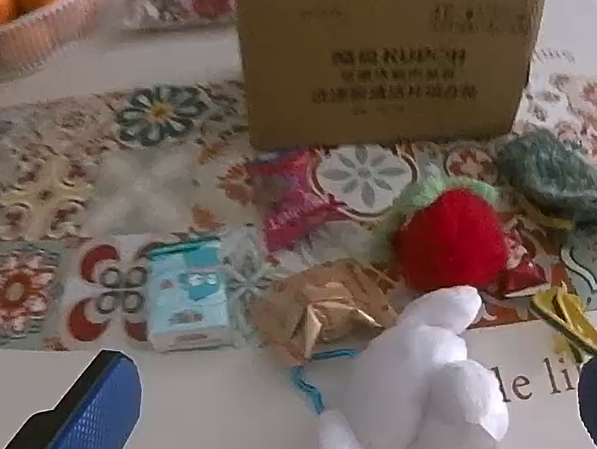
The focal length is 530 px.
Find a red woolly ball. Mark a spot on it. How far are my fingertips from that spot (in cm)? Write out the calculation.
Where the fingertips would meet: pixel (357, 343), depth: about 13.1 cm
Red woolly ball: pixel (449, 243), depth: about 33.0 cm
Forward = object depth - fingertip depth = 33.0 - 13.1 = 19.9 cm
Right of the fingertips: about 5.7 cm
Down from the fingertips: about -1.1 cm
Total distance = sqrt(forward^2 + right^2 + down^2) = sqrt(19.9^2 + 5.7^2 + (-1.1)^2) = 20.7 cm
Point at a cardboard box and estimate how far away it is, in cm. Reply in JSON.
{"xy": [372, 31], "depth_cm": 37.6}
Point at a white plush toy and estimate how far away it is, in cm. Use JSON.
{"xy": [415, 400], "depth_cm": 26.0}
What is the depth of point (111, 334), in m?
0.329
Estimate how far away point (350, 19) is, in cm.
36.6
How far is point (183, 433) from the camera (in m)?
0.288
